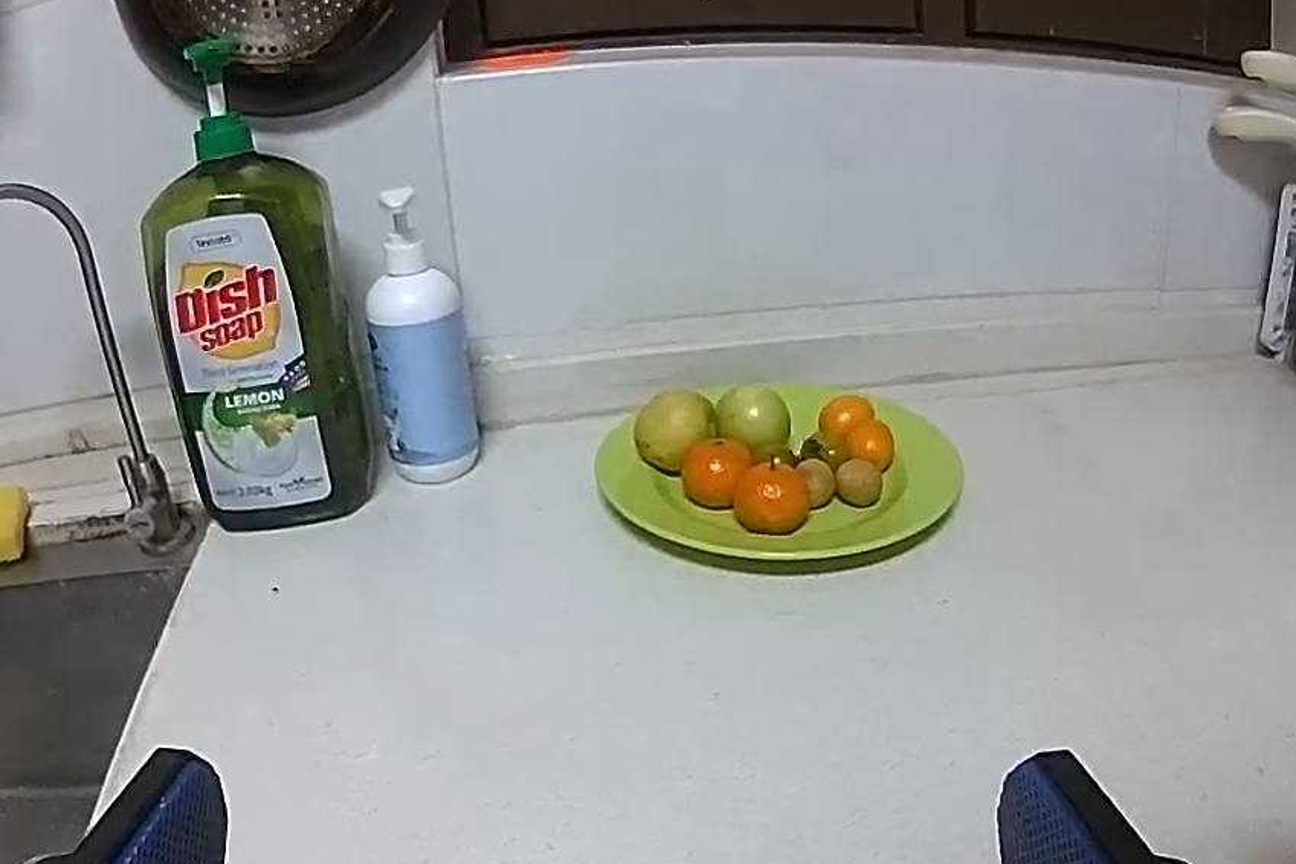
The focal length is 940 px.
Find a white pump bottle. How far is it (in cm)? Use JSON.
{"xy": [422, 354], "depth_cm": 56.1}
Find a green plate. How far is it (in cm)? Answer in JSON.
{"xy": [907, 507], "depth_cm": 51.7}
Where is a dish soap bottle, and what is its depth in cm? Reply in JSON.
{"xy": [258, 354], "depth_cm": 51.0}
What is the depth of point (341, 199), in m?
0.60
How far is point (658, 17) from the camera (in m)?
0.63
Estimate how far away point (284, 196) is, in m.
0.48
